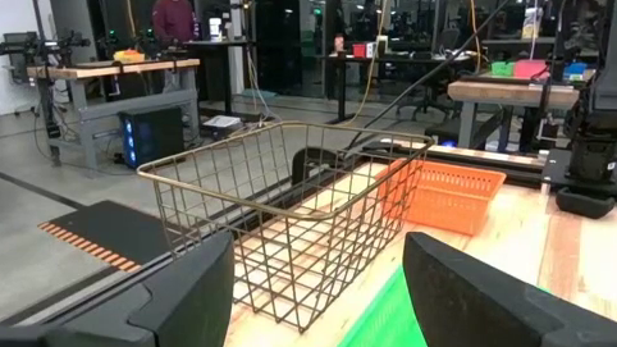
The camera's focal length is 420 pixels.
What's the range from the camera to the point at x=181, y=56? about 3.4 metres
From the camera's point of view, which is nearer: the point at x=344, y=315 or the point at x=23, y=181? the point at x=344, y=315
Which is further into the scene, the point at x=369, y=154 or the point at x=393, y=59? the point at x=393, y=59
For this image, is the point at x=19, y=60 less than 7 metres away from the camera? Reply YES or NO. YES
